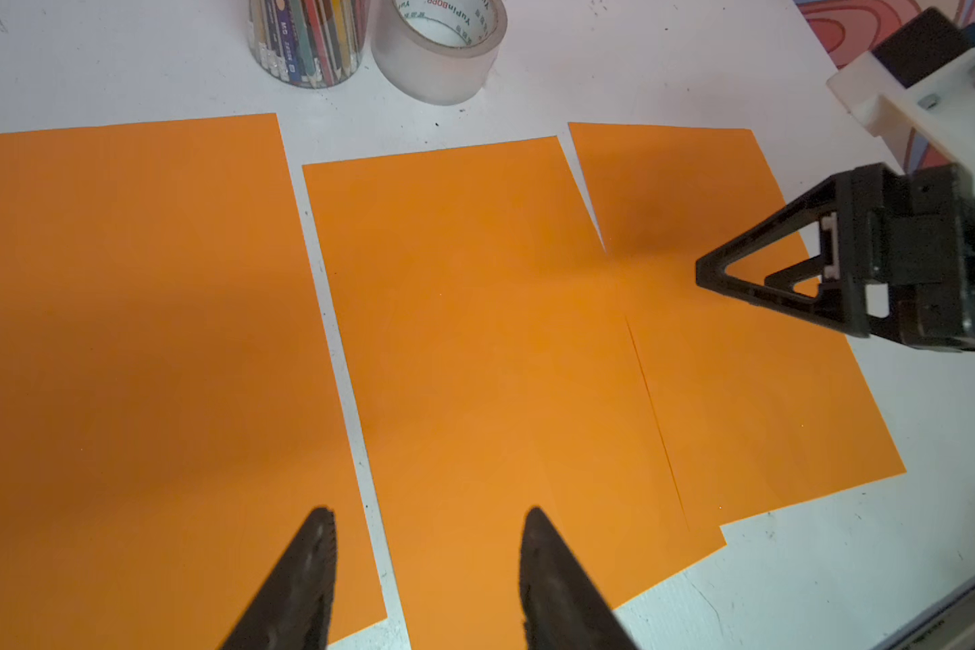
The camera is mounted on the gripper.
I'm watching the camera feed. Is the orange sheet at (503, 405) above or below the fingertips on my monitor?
above

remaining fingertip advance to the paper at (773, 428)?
18.3 centimetres

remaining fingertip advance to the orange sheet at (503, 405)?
15.6 centimetres

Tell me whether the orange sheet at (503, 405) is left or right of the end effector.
right

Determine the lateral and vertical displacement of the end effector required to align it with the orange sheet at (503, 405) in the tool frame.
5.1 centimetres to the right, 10.7 centimetres down

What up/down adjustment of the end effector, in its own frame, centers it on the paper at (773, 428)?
15.0 centimetres down

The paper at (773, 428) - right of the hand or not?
yep

